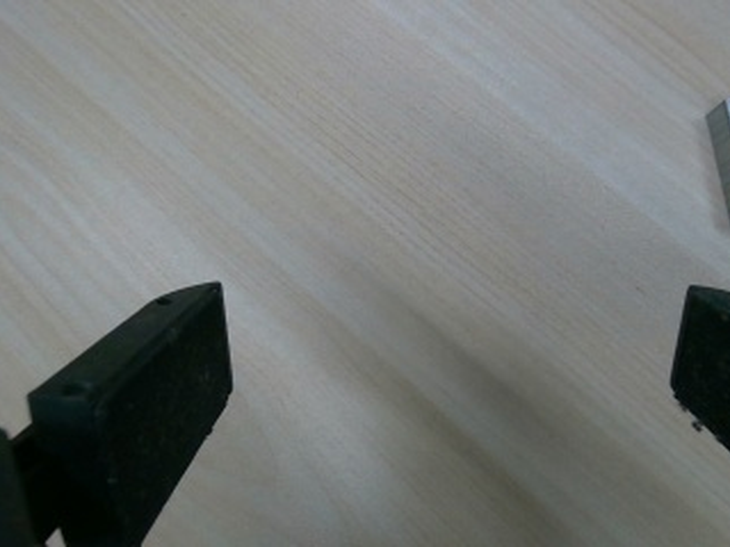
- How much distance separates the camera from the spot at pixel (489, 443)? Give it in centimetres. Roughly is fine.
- The depth is 14 cm.
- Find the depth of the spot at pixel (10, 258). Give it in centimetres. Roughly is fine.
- Estimated at 17 cm.
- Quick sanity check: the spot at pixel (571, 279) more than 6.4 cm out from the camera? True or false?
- true
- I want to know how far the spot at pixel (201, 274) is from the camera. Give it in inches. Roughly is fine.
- It's about 6 in away.
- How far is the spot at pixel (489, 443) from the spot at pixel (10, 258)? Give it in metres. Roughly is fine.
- ~0.16 m
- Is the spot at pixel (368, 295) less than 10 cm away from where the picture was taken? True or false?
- false
